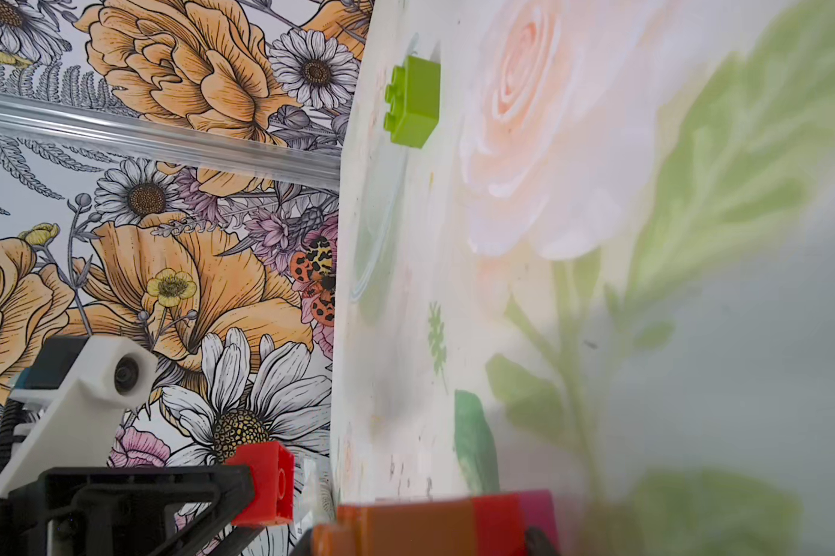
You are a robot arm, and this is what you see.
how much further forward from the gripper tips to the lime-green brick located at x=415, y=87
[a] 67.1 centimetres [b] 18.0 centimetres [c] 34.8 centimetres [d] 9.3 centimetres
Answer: [b]
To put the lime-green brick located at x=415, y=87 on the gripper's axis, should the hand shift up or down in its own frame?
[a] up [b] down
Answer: [a]
